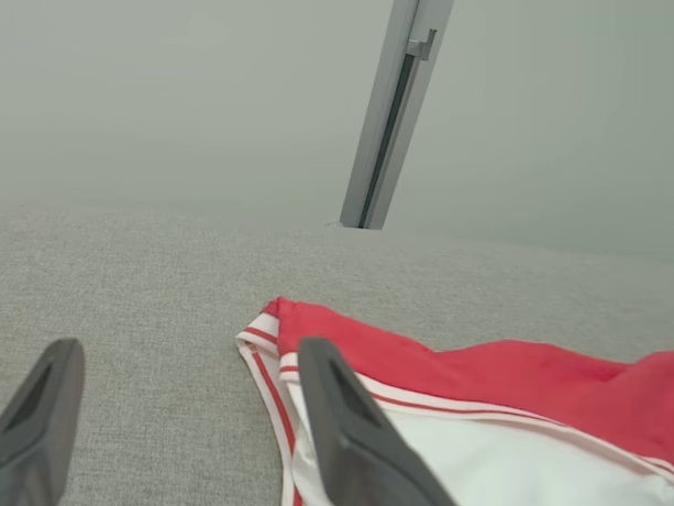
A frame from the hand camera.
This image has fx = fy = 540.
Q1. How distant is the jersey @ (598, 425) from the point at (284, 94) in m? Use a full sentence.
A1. The point at (284, 94) and the jersey @ (598, 425) are 0.597 meters apart.

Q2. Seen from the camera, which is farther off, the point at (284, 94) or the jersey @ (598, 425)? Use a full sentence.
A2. Checking the point at (284, 94) against the jersey @ (598, 425), the farther from the camera turns out to be the point at (284, 94).

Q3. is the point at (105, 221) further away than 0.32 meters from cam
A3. Yes.

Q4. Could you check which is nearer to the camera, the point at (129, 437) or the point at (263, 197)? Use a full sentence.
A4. Of the point at (129, 437) and the point at (263, 197), the shallower in depth is the point at (129, 437).

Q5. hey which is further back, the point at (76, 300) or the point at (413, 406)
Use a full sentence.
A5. From the camera's viewpoint, the farther of the point at (76, 300) and the point at (413, 406) is the point at (76, 300).

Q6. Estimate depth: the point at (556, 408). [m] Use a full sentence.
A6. The point at (556, 408) has a depth from the camera of 0.266 meters.

